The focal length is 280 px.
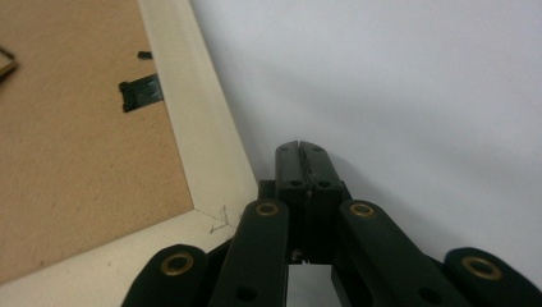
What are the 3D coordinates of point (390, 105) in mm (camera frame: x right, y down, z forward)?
(54, -21, 125)

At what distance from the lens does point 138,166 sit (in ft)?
0.475

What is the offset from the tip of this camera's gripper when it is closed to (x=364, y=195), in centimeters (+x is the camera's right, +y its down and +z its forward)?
(3.0, 1.1, 0.1)

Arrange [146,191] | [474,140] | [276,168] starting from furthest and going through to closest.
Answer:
[146,191] > [474,140] > [276,168]

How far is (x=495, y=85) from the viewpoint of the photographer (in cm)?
12.5

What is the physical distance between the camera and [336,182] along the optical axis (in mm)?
81

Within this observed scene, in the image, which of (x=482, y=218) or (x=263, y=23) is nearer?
(x=482, y=218)

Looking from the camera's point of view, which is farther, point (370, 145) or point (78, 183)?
point (78, 183)

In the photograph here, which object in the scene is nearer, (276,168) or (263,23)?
(276,168)

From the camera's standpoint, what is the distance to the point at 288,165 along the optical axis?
0.090m

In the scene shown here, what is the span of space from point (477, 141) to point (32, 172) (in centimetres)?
22.2

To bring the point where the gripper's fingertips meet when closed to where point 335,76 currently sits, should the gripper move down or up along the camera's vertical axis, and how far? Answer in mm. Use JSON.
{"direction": "up", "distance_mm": 43}

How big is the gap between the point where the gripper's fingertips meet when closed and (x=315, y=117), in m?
0.029

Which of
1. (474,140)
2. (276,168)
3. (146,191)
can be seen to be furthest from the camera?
(146,191)

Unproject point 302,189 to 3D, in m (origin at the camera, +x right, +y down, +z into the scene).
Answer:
(0.009, 0.010, 0.079)

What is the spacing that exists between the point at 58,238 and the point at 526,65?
0.235 metres

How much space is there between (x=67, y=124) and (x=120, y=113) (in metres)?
0.037

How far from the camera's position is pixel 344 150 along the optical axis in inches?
4.71

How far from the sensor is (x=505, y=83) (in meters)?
0.125

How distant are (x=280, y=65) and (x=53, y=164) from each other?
0.450ft

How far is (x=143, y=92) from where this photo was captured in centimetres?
15.3

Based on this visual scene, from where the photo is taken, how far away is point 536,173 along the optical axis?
0.361ft

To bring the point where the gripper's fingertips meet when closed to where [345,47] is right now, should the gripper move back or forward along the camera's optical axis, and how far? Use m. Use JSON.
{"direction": "forward", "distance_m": 0.025}

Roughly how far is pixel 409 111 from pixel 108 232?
151mm

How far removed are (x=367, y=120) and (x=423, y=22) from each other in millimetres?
65

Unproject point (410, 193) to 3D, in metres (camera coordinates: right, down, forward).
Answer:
(0.056, 0.016, 0.111)

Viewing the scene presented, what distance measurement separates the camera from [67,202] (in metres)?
0.145
